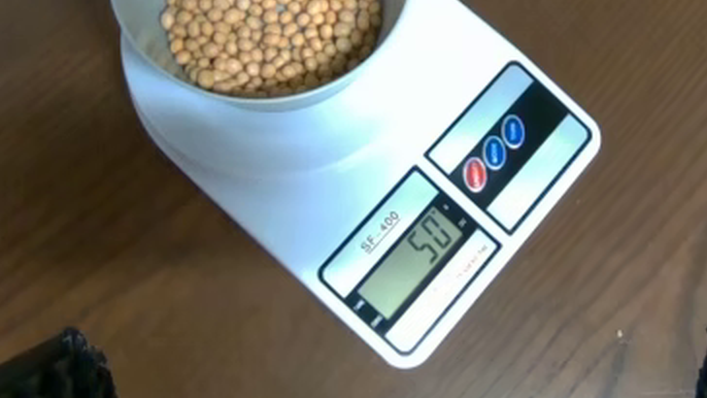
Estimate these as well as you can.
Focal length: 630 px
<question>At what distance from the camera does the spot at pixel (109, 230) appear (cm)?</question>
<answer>31.0</answer>
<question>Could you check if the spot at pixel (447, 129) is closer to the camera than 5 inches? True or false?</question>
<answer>False</answer>
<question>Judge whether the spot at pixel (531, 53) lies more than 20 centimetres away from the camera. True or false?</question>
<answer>True</answer>
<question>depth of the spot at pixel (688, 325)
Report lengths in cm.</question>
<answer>29.7</answer>
